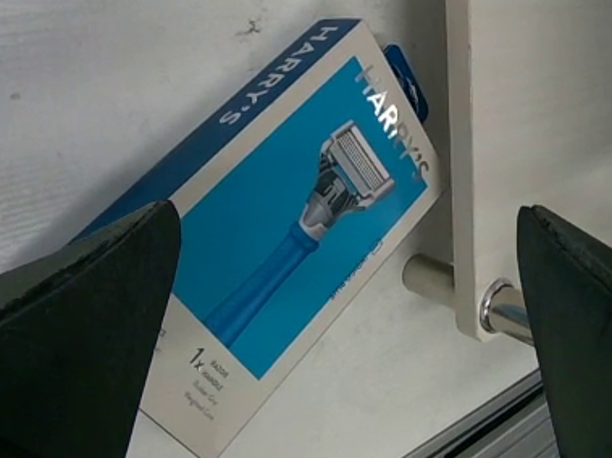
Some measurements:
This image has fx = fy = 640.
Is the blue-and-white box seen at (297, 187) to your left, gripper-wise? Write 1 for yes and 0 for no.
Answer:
1
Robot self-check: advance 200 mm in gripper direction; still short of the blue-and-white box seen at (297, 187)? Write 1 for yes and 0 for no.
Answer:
0
